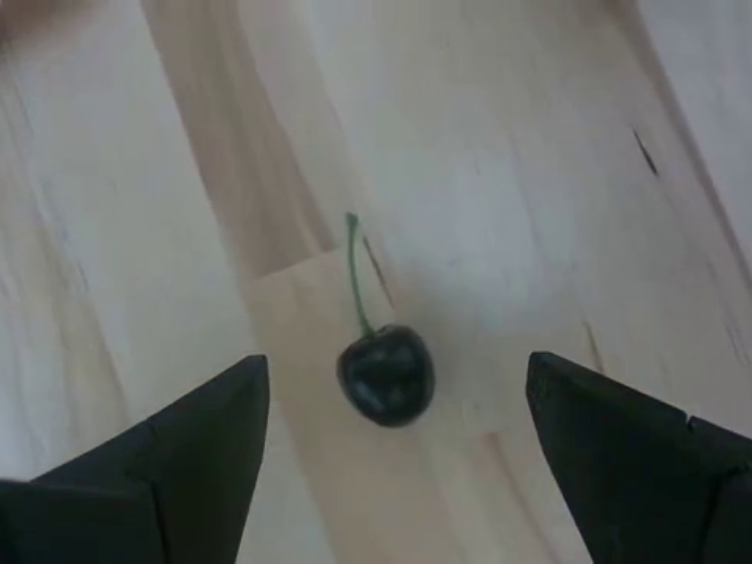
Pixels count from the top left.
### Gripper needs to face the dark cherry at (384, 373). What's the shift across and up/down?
Left by 0.1 in, down by 0.4 in.

